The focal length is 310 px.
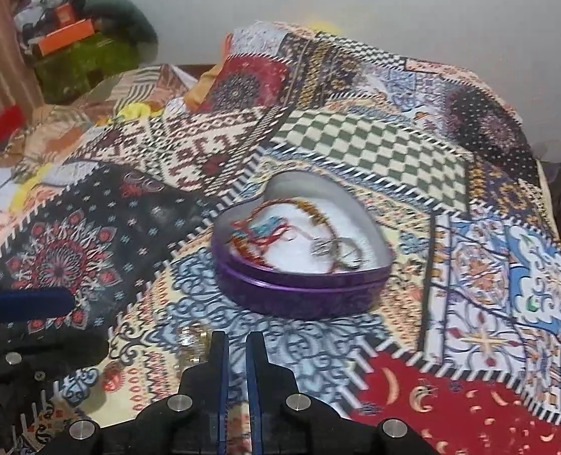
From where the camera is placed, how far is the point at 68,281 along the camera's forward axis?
184 millimetres

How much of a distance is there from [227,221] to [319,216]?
5.8 centimetres

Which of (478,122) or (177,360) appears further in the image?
(478,122)

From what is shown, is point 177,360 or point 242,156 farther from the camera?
point 242,156

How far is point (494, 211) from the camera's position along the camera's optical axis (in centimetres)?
27.3

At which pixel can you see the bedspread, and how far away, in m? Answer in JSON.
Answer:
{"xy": [468, 244], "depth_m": 0.231}

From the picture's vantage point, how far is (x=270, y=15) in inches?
48.66

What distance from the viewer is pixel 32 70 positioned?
3.837 ft

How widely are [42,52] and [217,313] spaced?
1629 millimetres

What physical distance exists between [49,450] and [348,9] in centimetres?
154.2

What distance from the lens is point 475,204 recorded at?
27.8 centimetres

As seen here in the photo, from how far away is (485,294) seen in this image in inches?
7.87

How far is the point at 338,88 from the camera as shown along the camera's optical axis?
21.98 inches

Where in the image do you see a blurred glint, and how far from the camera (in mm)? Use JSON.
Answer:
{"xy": [194, 339], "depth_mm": 150}

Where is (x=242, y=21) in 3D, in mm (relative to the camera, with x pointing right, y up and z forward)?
(-137, 1018, 1283)

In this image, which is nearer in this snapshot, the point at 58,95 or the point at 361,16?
the point at 361,16

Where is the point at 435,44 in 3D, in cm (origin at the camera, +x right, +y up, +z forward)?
(72.5, 83.4, 109.7)

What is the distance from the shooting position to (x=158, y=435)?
0.057 m

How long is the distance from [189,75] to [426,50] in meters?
1.031
